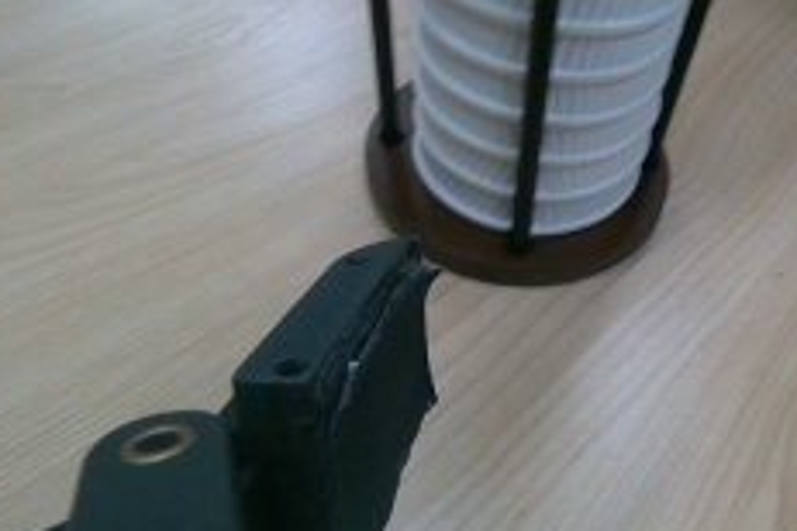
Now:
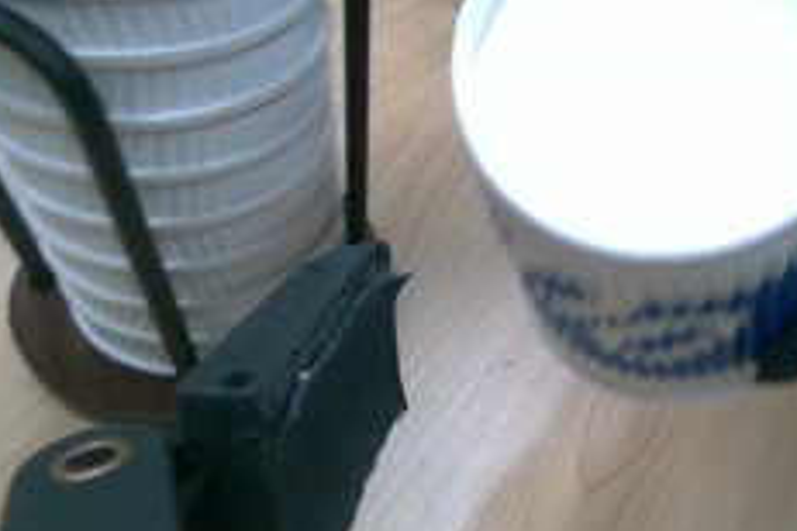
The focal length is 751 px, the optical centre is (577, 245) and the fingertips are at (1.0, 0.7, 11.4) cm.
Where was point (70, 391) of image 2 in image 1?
[411, 231]
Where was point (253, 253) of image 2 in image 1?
[594, 159]
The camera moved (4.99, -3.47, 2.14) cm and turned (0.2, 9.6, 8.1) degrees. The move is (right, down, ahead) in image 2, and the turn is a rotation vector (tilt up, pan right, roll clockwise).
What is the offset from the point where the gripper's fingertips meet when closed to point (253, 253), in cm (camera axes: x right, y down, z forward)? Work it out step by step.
In image 1: (594, 159)
Lens distortion: small
With the camera's turn undone = (594, 159) rotated by (-0.2, -9.6, -8.1) degrees = (456, 168)
Parallax in x = 456 - 253 = 203 px
Pixels from centre = 456 - 577 = -121 px
Depth = (focal length × move right - pixels from centre × move ahead) / parallax = (751 × 4.99 - (-121) × 2.14) / 203 = (3747.49 - (-258.94)) / 203 = 4006.43 / 203 = 19.7 cm
Right of the camera = (x - centre x) × depth / focal length = (253 - 577) × 19.7 / 751 = -8.5 cm
Down from the camera = (y - centre y) × depth / focal length = (253 - 245) × 19.7 / 751 = 0.2 cm
Offset = (right, down, depth) - fingertips = (-8.5, 0.2, 19.7) - (1.0, 0.7, 11.4) = (-9.5, -0.5, 8.3) cm
Between the fingers? no
